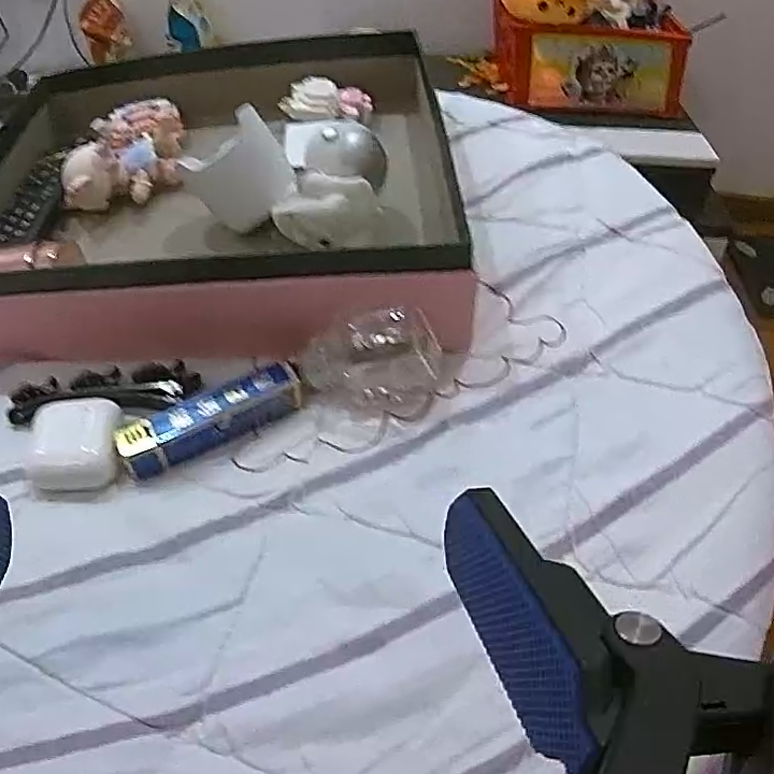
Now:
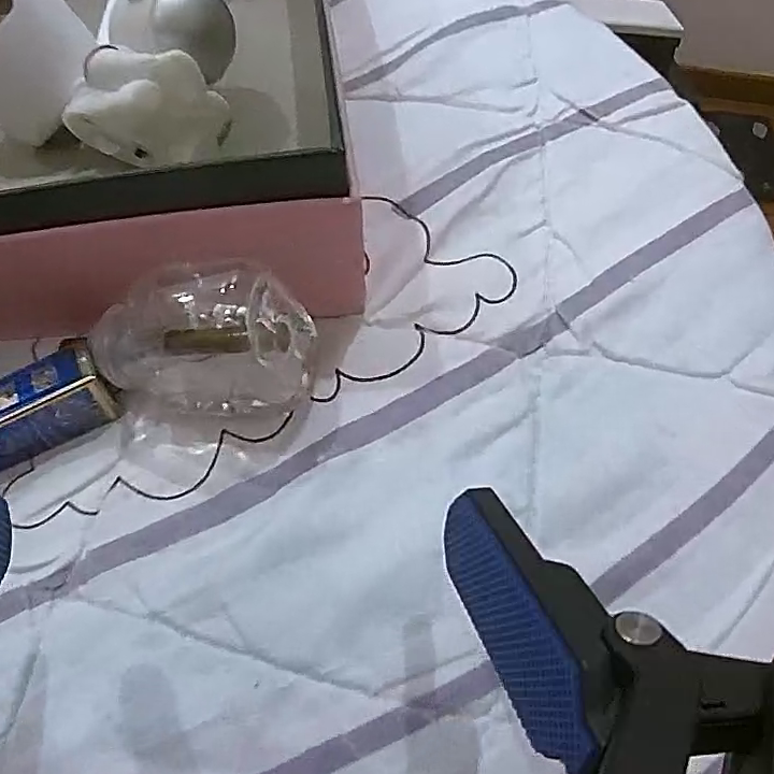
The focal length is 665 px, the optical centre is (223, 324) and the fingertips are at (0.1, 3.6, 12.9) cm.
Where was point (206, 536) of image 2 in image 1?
[380, 472]
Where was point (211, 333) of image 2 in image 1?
[384, 350]
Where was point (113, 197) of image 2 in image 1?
[315, 263]
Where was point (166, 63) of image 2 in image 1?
[353, 186]
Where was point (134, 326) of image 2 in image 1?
[329, 346]
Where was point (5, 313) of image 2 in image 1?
[230, 336]
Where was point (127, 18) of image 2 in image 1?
[323, 153]
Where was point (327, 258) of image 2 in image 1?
[453, 312]
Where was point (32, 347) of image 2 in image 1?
[252, 361]
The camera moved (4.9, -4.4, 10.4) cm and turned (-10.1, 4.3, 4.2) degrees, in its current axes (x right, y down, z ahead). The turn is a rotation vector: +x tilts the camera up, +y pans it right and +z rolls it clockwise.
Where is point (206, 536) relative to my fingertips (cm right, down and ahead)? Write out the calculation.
In image 1: (380, 472)
Lens distortion: small
With the camera's turn undone = (380, 472) rotated by (10.1, -4.3, -4.2) degrees = (331, 342)
Parallax in y = 342 - 536 = -194 px
Pixels from centre = 342 - 324 = 18 px
Depth = (focal length * move down - pixels from centre * move ahead) / parallax = (665 * (-4.4) - 18 * 10.4) / (-194) = (-2926 - 187.2) / (-194) = -3113.2 / (-194) = 16.0 cm
Right of the camera ≈ -0.4 cm
Down from the camera ≈ 5.3 cm
Offset = (right, down, depth) - fingertips = (-0.4, 5.3, 16.0) - (0.1, 3.6, 12.9) = (-0.5, 1.7, 3.1) cm
Between the fingers? no
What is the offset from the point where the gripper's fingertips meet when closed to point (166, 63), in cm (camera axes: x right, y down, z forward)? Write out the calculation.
In image 1: (353, 186)
Lens distortion: too large to triangulate
Depth ≈ 18.4 cm
Right of the camera ≈ -1.7 cm
Down from the camera ≈ -7.7 cm
Offset = (right, down, depth) - fingertips = (-1.7, -7.7, 18.4) - (0.1, 3.6, 12.9) = (-1.8, -11.3, 5.5) cm
Between the fingers? no
